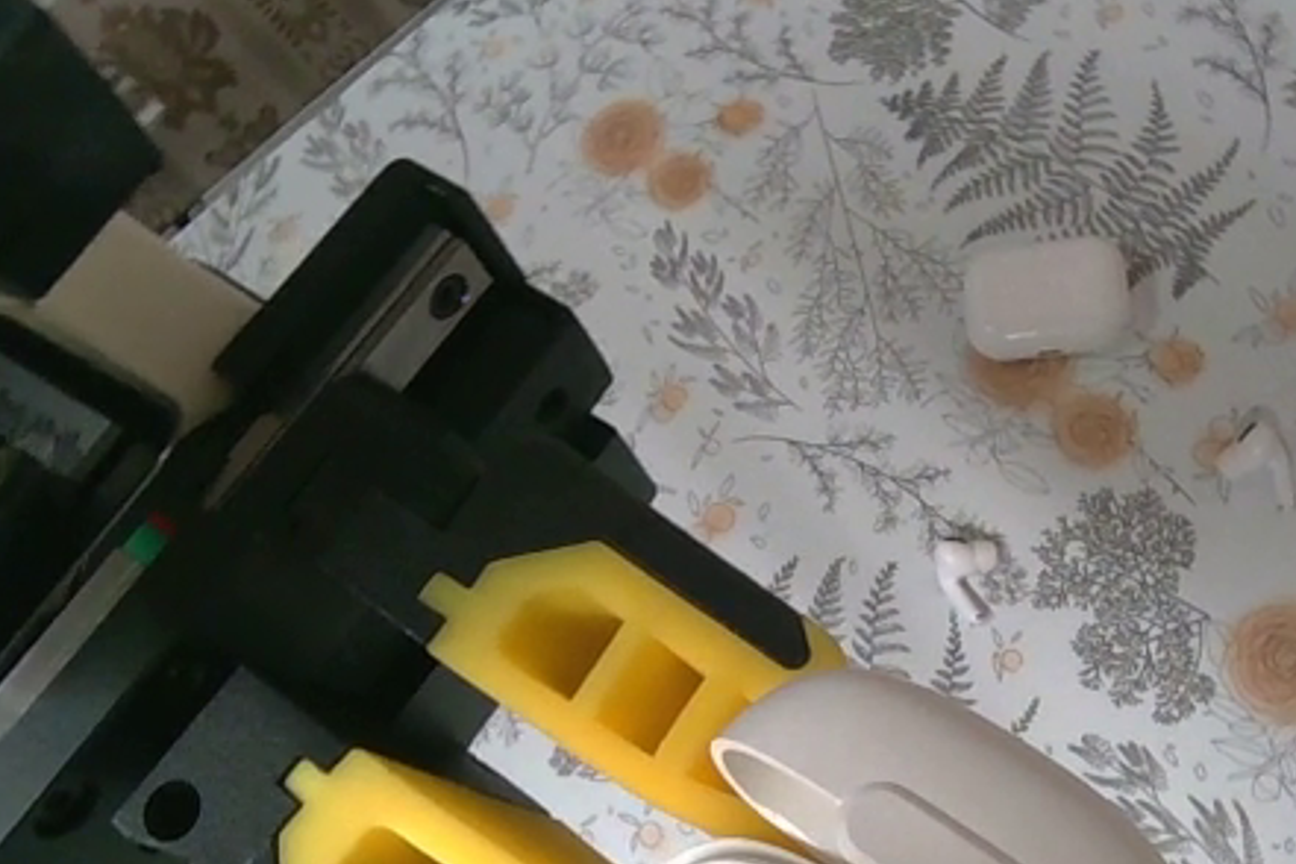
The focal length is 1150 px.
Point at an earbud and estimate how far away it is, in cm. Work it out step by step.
Position in the image: (959, 559)
Edge pixels: (965, 542), (965, 621)
Apparent span = 621 - 542 = 79 px
Real span ≈ 2.8 cm
Distance from the camera = focal length × real span / apparent span = 1150 × 2.8 / 79 = 40.8 cm
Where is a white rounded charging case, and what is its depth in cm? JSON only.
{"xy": [944, 824], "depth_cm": 9.7}
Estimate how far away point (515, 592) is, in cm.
11.7
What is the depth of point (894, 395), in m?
0.445
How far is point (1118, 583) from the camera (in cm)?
40.1
